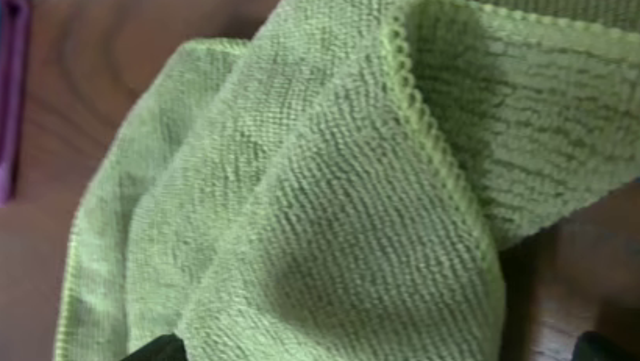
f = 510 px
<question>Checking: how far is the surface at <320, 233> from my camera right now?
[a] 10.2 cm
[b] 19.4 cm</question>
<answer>[a]</answer>
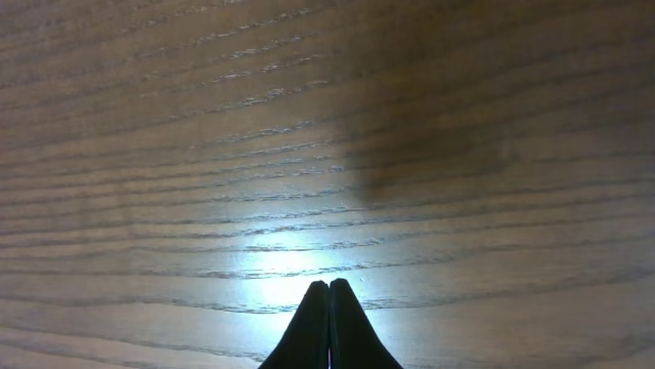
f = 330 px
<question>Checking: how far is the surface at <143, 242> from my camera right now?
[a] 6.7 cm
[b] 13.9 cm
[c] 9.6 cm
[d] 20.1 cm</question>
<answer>[b]</answer>
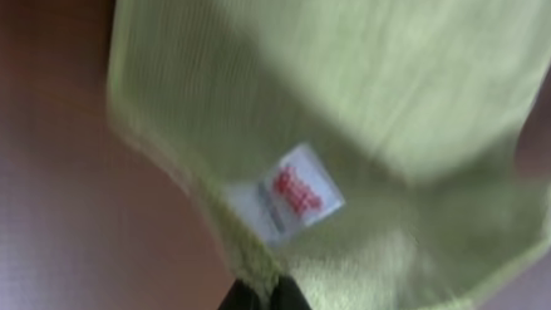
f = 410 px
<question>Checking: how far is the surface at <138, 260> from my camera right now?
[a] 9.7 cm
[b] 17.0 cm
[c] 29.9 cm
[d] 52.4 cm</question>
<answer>[b]</answer>
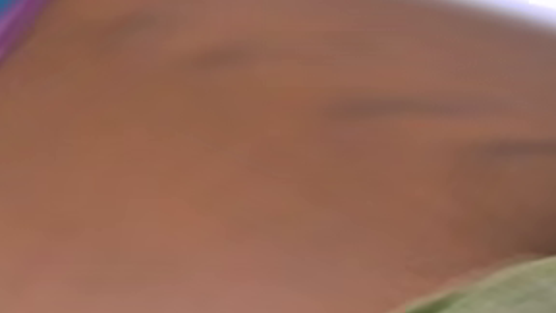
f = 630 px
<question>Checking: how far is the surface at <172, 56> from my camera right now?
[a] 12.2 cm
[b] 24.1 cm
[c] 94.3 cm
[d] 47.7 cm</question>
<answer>[d]</answer>
